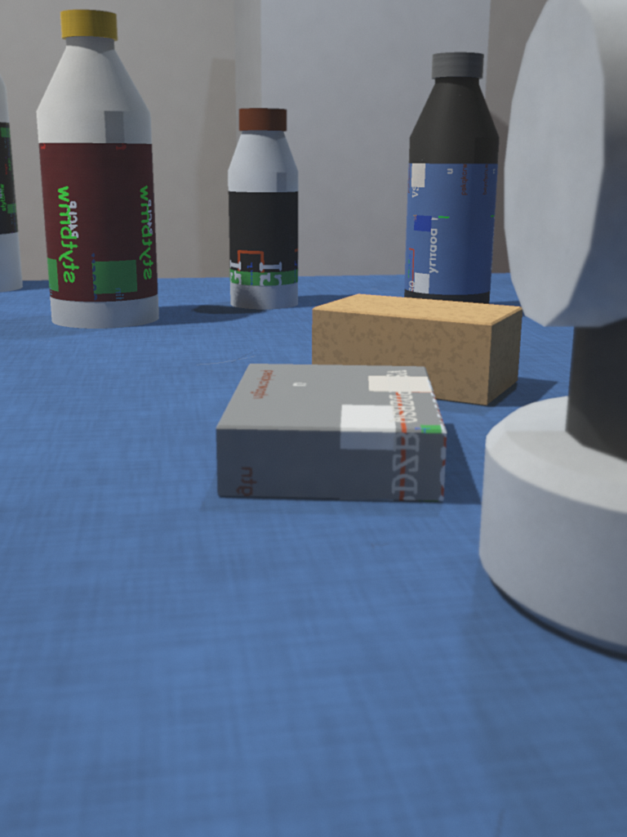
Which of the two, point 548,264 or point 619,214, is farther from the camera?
point 548,264

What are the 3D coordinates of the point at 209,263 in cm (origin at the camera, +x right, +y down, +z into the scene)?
(-35.7, -53.1, 313.0)

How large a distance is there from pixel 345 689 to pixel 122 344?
1.092 ft

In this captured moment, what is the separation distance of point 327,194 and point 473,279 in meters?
1.493

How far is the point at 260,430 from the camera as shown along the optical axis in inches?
10.06

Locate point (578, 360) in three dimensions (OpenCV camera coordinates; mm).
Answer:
(57, -12, 198)

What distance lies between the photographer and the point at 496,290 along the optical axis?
670 millimetres

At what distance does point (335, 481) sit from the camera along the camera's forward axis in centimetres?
25.9

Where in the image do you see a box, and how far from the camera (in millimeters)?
[332,434], 255 millimeters

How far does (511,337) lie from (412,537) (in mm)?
166

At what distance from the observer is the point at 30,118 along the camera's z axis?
9.266ft

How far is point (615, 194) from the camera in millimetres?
156

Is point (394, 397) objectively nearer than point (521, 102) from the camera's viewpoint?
No

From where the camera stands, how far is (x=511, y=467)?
0.192 m

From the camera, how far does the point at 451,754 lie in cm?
15.0

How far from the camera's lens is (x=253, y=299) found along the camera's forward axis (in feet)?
1.904

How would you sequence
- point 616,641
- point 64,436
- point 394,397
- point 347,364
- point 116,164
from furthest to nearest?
point 116,164 → point 347,364 → point 64,436 → point 394,397 → point 616,641

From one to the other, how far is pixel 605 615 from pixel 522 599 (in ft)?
0.064
